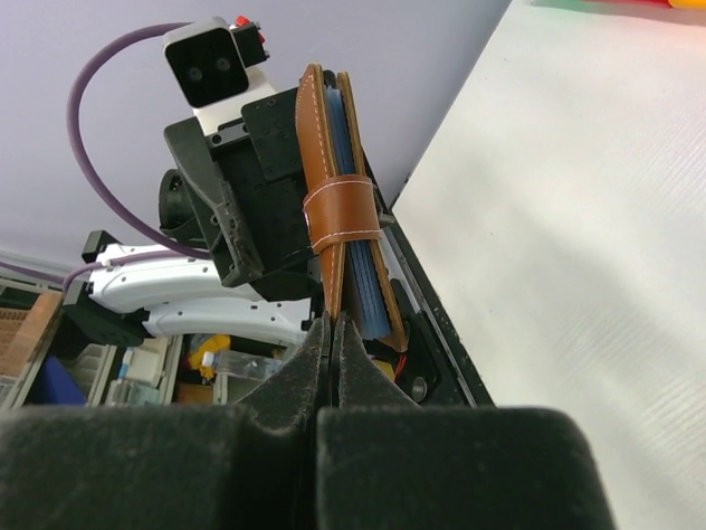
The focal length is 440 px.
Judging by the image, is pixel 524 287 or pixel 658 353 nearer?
pixel 658 353

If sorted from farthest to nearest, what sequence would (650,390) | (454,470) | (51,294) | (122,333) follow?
(51,294), (122,333), (650,390), (454,470)

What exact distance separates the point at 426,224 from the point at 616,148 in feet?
0.94

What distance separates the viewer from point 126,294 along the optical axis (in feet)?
1.49

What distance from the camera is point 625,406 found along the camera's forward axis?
1.042ft

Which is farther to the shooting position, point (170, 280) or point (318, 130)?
point (170, 280)

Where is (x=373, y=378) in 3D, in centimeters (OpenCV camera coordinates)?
(0.4, 2.4, 9.1)

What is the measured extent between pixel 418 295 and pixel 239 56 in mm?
413

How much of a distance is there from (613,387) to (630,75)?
27.4 centimetres

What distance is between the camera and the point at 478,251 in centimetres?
51.5

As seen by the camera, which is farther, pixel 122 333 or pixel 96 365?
pixel 96 365

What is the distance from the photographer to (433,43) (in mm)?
660

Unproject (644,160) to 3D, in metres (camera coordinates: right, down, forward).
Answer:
(0.239, -0.086, 0.356)

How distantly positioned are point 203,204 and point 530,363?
320mm

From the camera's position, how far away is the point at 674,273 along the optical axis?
0.31m

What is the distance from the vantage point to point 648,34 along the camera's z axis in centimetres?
38.4

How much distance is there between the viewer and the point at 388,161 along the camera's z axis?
0.76m

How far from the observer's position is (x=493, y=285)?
0.48 meters

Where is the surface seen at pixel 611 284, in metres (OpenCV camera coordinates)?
(0.211, 0.016, 0.353)

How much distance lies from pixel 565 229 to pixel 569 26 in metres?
0.24

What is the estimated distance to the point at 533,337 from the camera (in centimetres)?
41.0

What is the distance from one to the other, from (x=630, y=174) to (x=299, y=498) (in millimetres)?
402

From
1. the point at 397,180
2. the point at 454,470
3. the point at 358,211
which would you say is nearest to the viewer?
the point at 454,470
